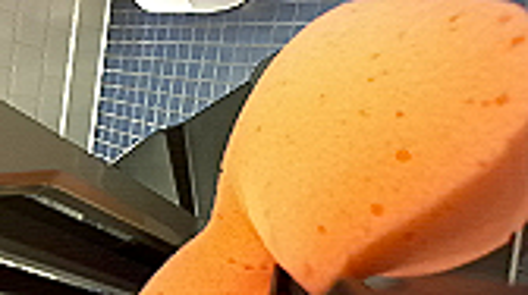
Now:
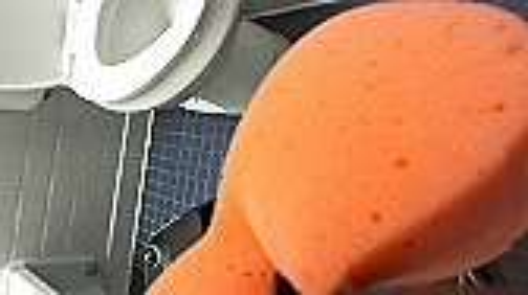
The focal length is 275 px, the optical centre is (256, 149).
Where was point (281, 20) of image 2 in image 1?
out of view
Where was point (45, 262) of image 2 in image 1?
out of view
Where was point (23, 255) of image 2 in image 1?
out of view
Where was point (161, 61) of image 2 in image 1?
out of view
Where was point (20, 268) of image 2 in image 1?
out of view
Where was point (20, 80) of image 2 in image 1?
out of view
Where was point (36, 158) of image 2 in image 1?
out of view
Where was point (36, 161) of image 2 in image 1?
out of view
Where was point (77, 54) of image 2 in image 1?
out of view
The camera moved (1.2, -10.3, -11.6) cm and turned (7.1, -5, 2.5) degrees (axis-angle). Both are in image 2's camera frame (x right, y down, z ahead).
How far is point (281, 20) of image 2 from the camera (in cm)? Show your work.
Match in image 1: out of view, so can't triangulate
Depth by eye ≈ 85.9 cm
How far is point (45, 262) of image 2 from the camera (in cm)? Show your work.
Match in image 1: out of view, so can't triangulate
Depth by eye ≈ 91.5 cm
